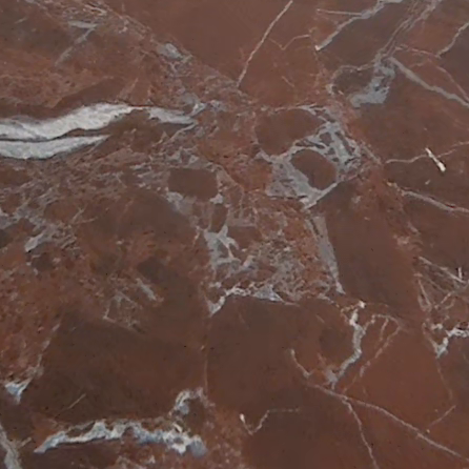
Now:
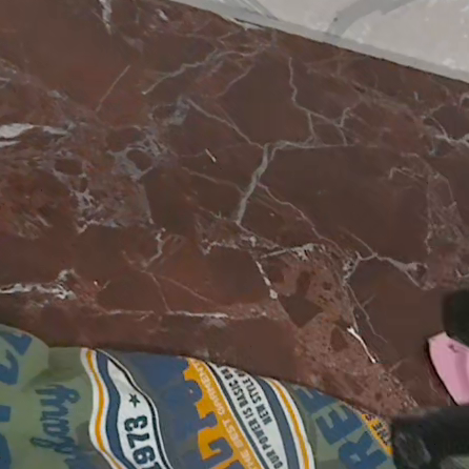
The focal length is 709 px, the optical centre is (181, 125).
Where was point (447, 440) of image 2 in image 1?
moved
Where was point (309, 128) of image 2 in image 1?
out of view
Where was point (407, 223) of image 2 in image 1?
out of view
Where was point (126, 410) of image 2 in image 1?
out of view
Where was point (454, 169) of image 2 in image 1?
out of view
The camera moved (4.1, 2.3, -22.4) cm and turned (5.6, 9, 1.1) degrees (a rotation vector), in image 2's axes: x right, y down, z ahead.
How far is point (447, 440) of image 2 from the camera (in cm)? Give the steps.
Same point in image 1: it moved, so can't triangulate
Depth by eye ≈ 17.8 cm
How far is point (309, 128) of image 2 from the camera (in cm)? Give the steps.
Same point in image 1: out of view, so can't triangulate
Depth by eye ≈ 60.6 cm
